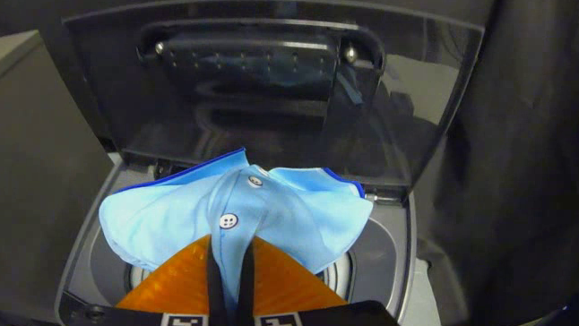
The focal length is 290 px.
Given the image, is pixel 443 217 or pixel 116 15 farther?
pixel 443 217

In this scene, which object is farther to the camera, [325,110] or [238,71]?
[325,110]

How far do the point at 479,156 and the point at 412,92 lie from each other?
715mm

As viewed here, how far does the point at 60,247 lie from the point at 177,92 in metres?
0.267

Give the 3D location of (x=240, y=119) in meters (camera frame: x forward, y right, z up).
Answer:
(0.269, -0.045, 0.046)

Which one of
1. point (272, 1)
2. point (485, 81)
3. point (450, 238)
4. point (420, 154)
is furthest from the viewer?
point (450, 238)

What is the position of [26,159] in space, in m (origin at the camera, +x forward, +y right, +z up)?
(0.210, -0.260, -0.011)

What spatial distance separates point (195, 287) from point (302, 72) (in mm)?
182

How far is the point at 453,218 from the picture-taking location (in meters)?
0.897

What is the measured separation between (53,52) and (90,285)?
831 millimetres

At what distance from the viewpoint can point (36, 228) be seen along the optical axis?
0.744 feet

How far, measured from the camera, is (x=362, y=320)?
7.2cm

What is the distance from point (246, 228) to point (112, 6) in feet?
2.460

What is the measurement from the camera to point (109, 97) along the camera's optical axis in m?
0.261

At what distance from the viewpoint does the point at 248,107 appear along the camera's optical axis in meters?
0.255

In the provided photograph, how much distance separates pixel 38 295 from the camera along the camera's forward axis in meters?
0.216

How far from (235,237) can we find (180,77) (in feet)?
0.555

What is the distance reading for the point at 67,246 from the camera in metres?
0.281

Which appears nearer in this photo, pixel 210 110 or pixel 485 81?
pixel 210 110

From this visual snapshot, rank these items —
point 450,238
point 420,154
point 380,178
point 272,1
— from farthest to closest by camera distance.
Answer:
point 450,238 > point 380,178 > point 420,154 > point 272,1

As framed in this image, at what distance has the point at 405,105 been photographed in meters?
0.239

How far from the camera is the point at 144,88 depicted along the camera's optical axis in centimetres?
24.8

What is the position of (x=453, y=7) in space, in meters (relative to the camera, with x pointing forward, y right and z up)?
(0.582, 0.461, 0.427)
